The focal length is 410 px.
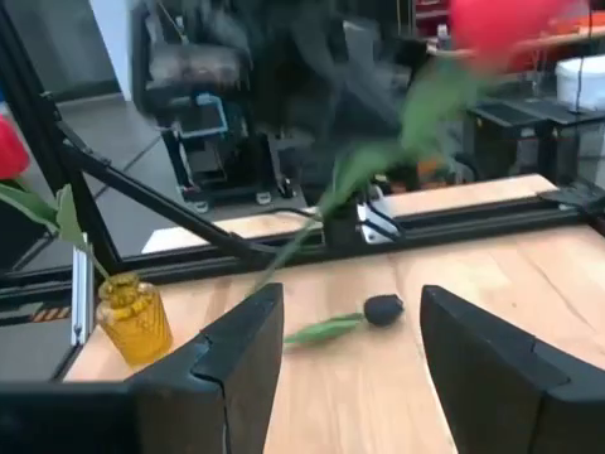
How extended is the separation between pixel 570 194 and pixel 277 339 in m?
0.679

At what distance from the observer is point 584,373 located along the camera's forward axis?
0.060 m

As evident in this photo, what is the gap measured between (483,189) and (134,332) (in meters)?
0.609

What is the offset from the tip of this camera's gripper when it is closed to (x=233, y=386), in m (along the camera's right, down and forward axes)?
(-0.025, 0.005, -0.047)

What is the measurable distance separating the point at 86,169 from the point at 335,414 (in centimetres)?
43.5

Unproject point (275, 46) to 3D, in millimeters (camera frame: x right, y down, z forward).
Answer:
(-13, -87, 197)

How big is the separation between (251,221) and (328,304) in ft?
0.972

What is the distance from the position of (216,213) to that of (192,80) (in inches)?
103.97

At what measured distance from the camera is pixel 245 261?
62.5 centimetres

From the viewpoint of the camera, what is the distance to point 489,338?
73mm

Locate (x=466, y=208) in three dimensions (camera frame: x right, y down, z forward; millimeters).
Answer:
(265, -29, 645)

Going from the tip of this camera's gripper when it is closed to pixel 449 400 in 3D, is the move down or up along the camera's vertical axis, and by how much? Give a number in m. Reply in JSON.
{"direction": "down", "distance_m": 0.018}

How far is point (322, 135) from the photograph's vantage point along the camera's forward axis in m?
0.210

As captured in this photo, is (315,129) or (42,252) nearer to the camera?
(315,129)

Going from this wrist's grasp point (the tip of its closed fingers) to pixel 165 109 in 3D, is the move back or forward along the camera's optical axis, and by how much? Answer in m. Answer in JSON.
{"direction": "forward", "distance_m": 0.087}

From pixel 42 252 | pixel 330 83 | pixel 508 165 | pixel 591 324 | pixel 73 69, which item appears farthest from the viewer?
pixel 73 69

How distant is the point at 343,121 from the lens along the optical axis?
0.201m

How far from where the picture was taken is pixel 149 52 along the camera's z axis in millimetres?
184

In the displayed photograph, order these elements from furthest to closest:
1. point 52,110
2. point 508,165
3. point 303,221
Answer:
point 508,165 → point 303,221 → point 52,110

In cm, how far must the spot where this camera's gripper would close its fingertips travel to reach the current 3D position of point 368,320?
38.5

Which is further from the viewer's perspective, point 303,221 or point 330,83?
point 303,221

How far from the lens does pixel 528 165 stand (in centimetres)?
203.4

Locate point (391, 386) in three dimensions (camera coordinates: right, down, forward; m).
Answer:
(0.090, 0.161, 0.406)

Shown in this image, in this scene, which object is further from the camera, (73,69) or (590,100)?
(73,69)

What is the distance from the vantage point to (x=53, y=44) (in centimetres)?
469.4

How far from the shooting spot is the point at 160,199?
571 millimetres

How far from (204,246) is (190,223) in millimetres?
95
